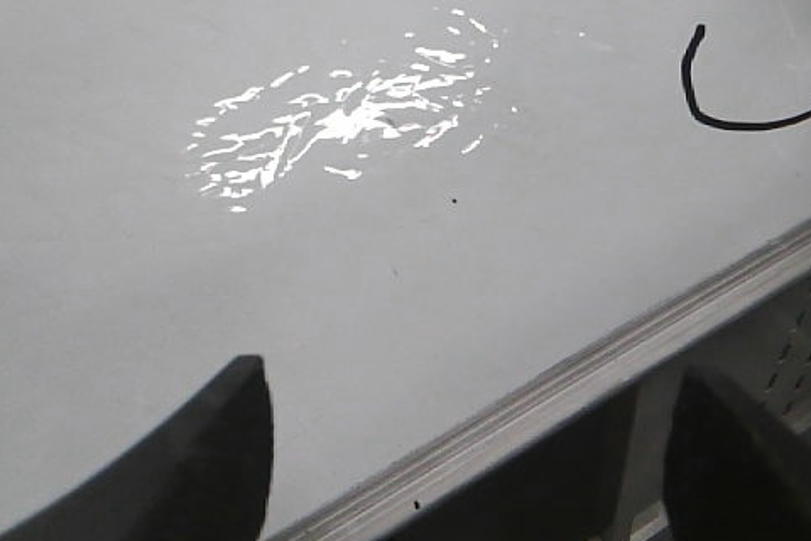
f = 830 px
What's the distance from the claw tips to the whiteboard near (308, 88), in millimeters? No need to be exact.

Close to 159 mm.

